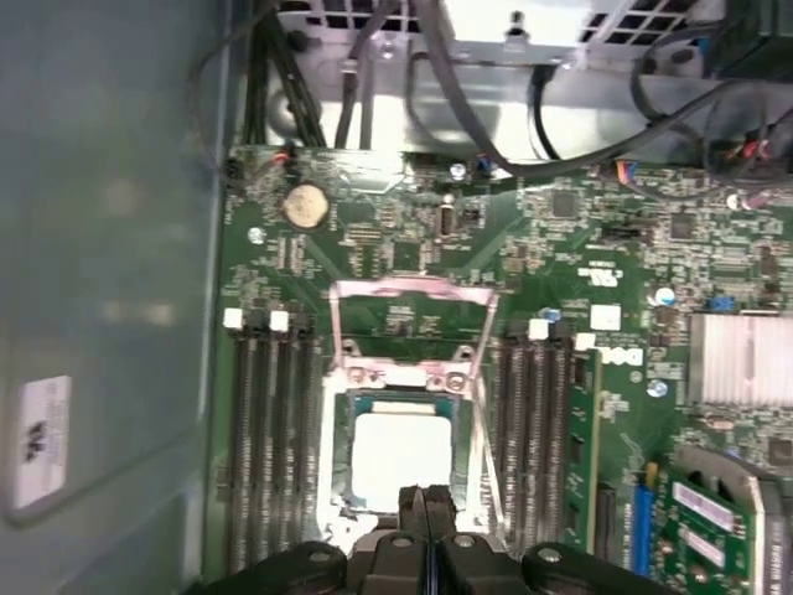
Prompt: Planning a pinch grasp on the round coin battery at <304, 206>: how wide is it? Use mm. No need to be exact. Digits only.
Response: 20

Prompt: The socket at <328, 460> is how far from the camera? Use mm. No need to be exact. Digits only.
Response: 229

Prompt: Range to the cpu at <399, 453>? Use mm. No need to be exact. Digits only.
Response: 224

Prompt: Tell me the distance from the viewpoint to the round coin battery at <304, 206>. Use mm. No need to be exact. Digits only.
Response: 229

